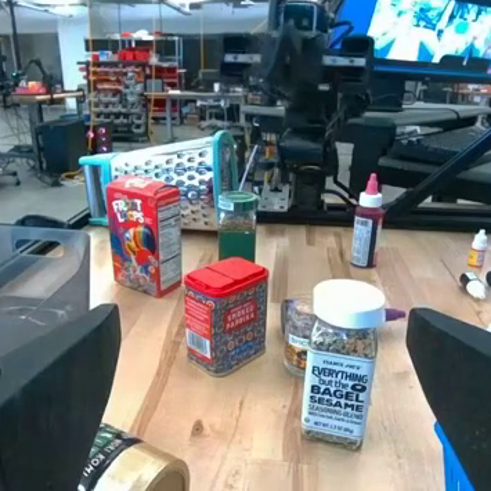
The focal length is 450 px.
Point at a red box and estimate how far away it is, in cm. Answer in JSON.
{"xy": [143, 199], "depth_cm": 49.6}
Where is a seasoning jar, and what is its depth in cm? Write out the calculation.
Location: (349, 302)
Endpoints: (308, 360), (374, 366)
Apparent size = √((374 − 308)² + (366 − 360)²) = 66 px
Physical size ≈ 4.4 cm
Depth = focal length × physical size ÷ apparent size = 450 × 4.4 ÷ 66 = 30.0 cm
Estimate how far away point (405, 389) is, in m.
0.392
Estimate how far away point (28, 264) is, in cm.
53.0
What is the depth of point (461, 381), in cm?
8.7
